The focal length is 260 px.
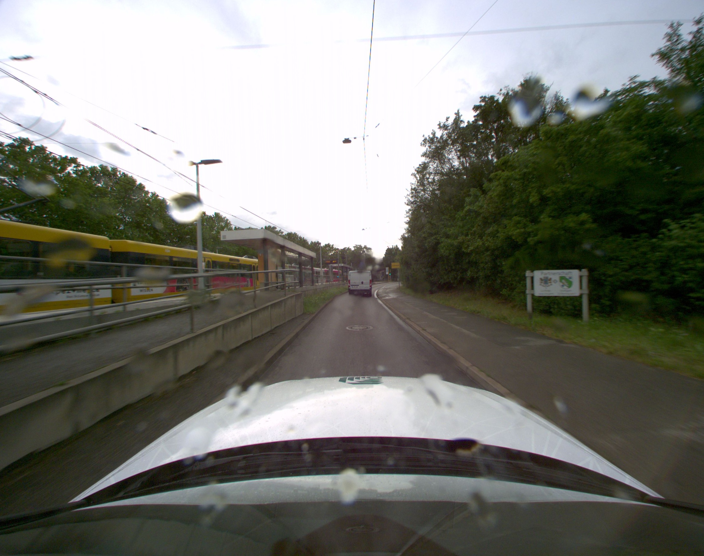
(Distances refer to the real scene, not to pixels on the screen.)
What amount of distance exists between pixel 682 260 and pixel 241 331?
9.34 metres

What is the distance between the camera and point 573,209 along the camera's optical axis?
24.5 ft

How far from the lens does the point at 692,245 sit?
5352 millimetres

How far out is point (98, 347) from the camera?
11.3 ft

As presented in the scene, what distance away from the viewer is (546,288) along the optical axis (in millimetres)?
6774

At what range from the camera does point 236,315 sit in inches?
217

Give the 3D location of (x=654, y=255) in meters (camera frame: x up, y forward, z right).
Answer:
(0.47, 5.98, 6.77)

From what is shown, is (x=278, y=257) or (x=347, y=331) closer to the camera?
(x=347, y=331)

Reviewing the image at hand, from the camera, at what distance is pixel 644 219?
6904 mm

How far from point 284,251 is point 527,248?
448 inches

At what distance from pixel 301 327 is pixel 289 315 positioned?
1289 millimetres

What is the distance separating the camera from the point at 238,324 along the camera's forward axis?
17.6 ft

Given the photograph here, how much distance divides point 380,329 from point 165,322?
5217 mm

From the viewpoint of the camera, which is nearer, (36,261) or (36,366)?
(36,366)

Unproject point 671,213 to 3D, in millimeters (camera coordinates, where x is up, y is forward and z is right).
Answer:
(1503, 6346, 7565)

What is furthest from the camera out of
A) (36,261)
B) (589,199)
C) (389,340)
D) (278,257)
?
(278,257)

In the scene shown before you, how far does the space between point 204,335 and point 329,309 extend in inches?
344

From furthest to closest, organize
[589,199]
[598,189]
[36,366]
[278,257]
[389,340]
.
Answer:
1. [278,257]
2. [589,199]
3. [598,189]
4. [389,340]
5. [36,366]

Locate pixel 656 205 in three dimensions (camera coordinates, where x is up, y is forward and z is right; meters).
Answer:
(1.88, 7.05, 8.01)

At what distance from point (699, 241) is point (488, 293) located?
25.7ft

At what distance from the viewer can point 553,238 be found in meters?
7.37

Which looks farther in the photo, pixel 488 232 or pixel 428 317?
pixel 488 232

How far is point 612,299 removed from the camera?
719cm
